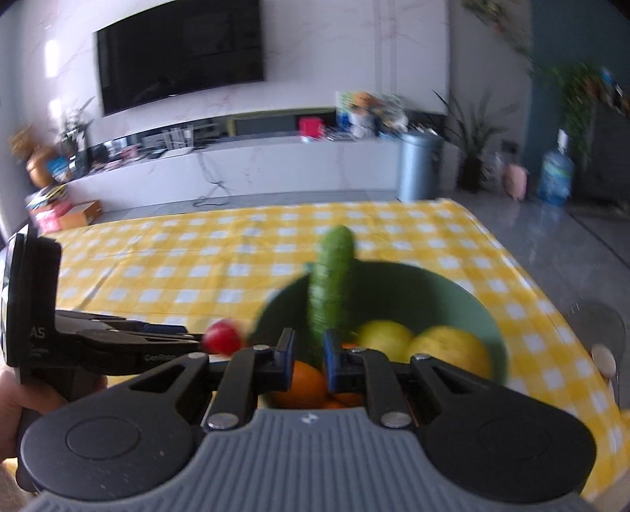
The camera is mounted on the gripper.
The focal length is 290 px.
Operator: In three-dimensional space, how far apart are point x=519, y=207 and the bowl at x=425, y=284? In mm, please. Roughly is fine. Answer in JSON.
Robot: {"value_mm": 1918}
Operator: Is the distance from the camera to point x=369, y=76 smaller than the distance from the camera to the bowl at x=425, y=284? Answer in JSON.
Robot: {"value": false}
Operator: What's the spatial distance between point x=219, y=301 and point x=467, y=184? In mm, please. Roughly is fine. Answer in JSON.
Robot: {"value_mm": 1924}
Operator: Using depth, how far is point x=165, y=382 from point x=501, y=143? In mm, please. Roughly is fine. Answer in JSON.
Robot: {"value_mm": 2492}
Operator: How long would a straight line from point x=369, y=76 to point x=172, y=243 be? In mm, please. Roughly is fine. Answer in JSON.
Robot: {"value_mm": 1715}
